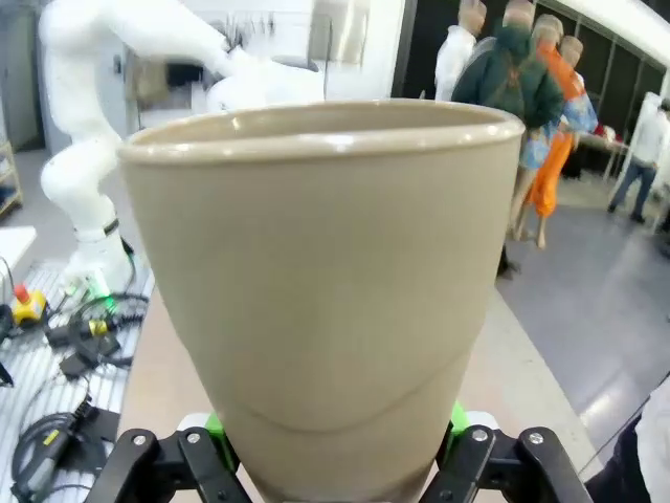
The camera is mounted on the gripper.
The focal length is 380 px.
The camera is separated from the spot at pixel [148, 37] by 45.5 cm.
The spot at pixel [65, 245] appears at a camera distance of 206.3 cm.
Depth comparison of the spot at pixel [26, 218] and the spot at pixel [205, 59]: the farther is the spot at pixel [26, 218].
